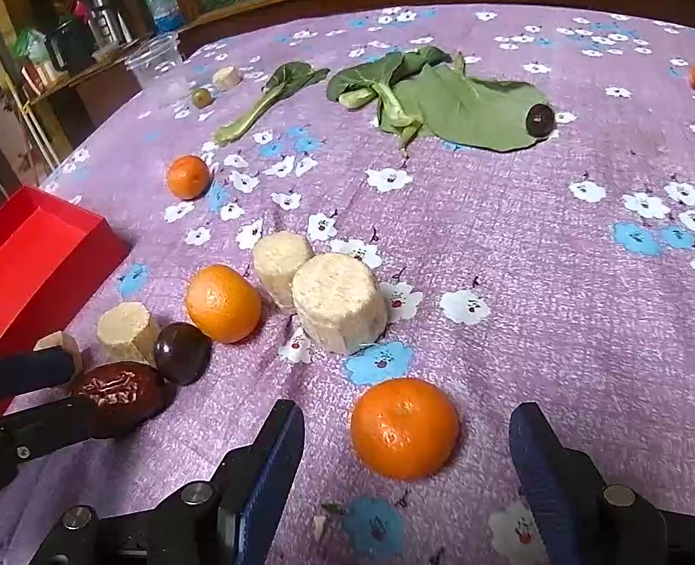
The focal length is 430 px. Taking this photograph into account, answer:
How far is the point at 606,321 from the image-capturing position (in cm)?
15.6

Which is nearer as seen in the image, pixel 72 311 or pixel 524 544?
pixel 524 544

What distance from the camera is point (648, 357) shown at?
0.139 metres

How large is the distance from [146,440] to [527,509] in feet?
0.524

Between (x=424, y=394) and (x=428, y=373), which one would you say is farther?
(x=428, y=373)

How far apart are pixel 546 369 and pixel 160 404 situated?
0.539ft

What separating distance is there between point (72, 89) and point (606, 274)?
236.3 centimetres

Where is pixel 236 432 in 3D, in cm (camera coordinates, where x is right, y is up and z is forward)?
(-4.7, -6.0, 16.6)

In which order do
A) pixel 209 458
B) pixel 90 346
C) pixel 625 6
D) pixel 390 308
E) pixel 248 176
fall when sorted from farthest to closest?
pixel 625 6
pixel 248 176
pixel 90 346
pixel 390 308
pixel 209 458

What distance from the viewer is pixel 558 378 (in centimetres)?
14.7

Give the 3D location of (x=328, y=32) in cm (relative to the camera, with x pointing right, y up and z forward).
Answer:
(-3.7, 35.9, 54.8)

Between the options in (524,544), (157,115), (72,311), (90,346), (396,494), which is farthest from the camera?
(157,115)

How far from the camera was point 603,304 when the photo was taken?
0.532 ft

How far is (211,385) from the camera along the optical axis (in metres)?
0.184

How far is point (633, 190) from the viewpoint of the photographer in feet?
0.667

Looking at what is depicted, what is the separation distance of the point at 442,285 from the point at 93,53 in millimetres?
1856

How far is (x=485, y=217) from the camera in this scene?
0.213 meters

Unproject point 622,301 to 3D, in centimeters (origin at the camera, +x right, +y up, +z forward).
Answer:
(11.8, -0.8, 16.0)

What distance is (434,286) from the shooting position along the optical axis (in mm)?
191

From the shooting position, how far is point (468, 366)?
0.526 ft

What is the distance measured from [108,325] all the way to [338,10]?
4.116 ft

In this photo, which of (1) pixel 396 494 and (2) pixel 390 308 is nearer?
(1) pixel 396 494

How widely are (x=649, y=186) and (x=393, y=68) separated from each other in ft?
0.756
